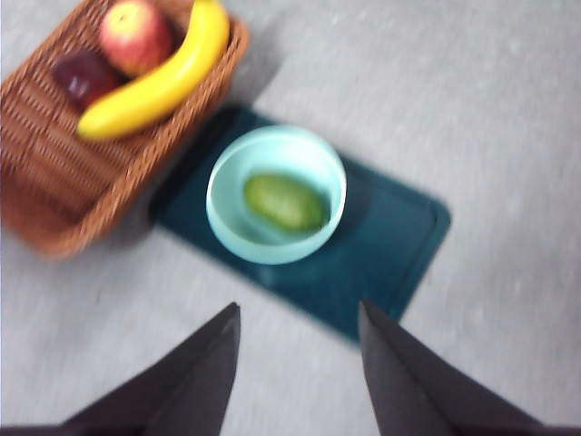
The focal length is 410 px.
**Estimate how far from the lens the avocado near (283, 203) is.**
350 mm.

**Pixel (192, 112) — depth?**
380 mm.

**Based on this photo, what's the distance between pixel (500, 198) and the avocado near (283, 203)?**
208 mm.

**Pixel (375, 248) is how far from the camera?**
381 mm.

